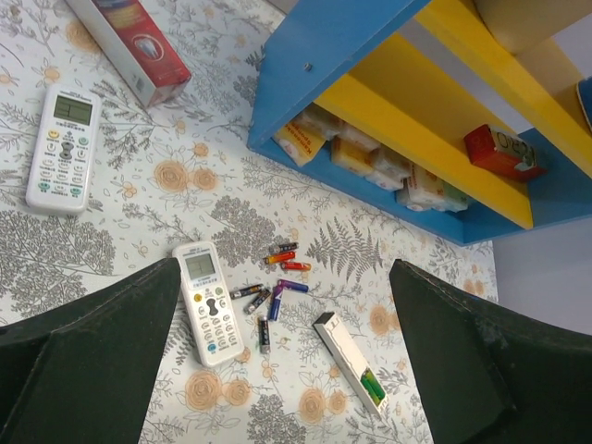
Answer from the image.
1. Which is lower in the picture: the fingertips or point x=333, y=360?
Point x=333, y=360 is lower in the picture.
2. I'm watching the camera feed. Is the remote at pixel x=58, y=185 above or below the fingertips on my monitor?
In the picture, the remote at pixel x=58, y=185 is above the fingertips.
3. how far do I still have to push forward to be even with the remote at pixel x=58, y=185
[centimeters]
15.5 centimeters from the fingertips.
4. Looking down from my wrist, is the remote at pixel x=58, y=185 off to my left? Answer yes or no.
Yes
